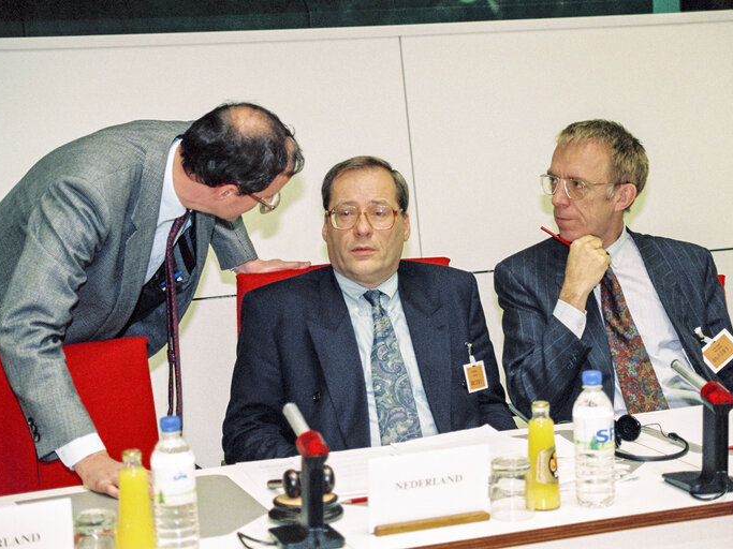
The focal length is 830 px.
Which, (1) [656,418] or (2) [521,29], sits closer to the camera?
(1) [656,418]

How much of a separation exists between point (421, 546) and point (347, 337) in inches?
40.8

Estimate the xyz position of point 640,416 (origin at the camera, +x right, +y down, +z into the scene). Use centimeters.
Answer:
(70, 36, 211)

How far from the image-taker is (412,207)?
11.5 ft

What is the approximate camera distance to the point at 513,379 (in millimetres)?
2519

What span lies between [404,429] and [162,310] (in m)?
0.89

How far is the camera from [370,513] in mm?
1451

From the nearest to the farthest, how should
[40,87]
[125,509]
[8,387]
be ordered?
[125,509], [8,387], [40,87]

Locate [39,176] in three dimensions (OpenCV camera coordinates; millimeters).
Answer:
(-855, -257, 2178)

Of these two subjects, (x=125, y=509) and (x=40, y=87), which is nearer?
(x=125, y=509)

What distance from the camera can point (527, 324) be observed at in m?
2.59

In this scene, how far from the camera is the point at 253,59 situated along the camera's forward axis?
339cm

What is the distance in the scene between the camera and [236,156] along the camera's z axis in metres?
2.16

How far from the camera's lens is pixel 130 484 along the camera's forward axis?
4.53ft

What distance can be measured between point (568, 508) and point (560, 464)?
0.73ft

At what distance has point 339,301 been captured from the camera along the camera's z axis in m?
2.44

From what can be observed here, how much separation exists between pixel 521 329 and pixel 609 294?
0.33 m

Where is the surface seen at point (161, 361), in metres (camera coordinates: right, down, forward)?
(-0.83, 0.35, 3.37)

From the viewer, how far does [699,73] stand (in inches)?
146

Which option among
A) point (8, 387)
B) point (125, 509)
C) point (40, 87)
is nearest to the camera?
point (125, 509)

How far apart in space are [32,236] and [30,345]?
0.95ft

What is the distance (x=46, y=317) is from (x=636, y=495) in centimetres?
133

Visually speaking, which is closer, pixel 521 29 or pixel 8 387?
pixel 8 387
